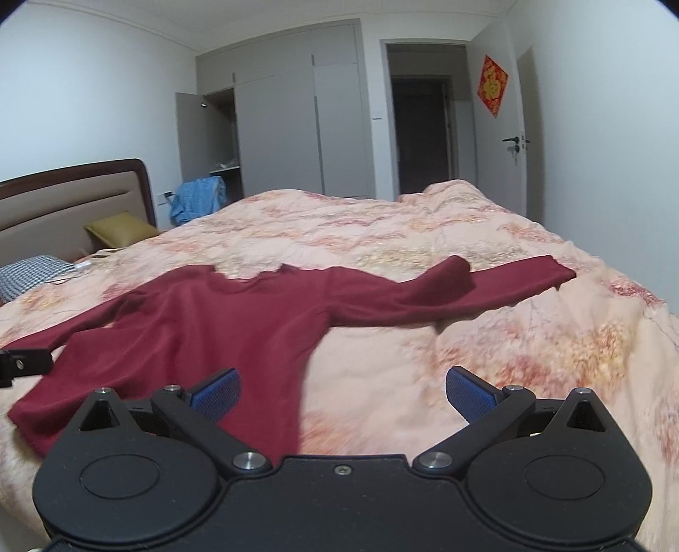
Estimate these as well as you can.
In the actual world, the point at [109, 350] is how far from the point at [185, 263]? ~0.48 meters
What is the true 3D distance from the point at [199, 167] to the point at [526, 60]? ~3.32 meters
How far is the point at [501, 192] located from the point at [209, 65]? ~3.17 meters
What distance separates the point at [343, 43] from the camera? ~2.32 meters
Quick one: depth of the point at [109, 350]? ~0.34 meters
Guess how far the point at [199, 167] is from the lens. ~2.88 meters
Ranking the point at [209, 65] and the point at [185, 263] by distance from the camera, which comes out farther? The point at [209, 65]
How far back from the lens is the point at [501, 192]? ~2.27 meters
